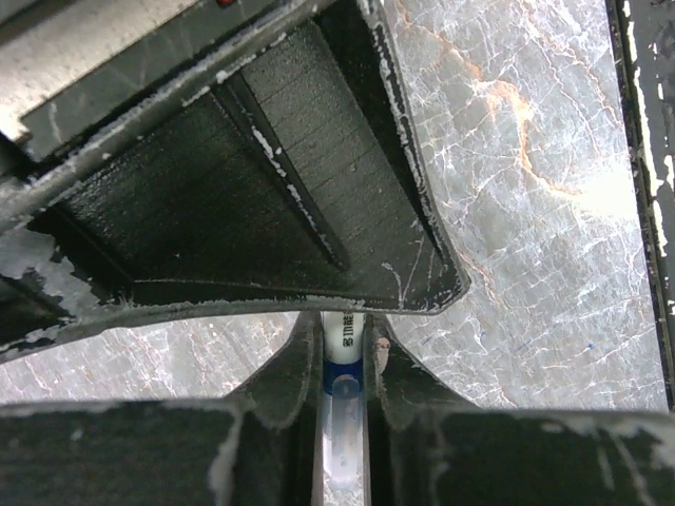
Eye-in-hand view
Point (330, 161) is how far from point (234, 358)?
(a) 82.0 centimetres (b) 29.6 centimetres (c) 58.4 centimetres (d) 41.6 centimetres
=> b
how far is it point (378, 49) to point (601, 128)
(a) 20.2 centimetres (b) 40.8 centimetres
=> a
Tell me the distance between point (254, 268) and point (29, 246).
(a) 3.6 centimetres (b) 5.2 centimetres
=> a
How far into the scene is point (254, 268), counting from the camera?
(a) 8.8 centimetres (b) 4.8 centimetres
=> a
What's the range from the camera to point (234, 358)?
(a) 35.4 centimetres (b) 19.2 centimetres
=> a
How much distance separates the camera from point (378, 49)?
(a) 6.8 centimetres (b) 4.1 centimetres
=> a
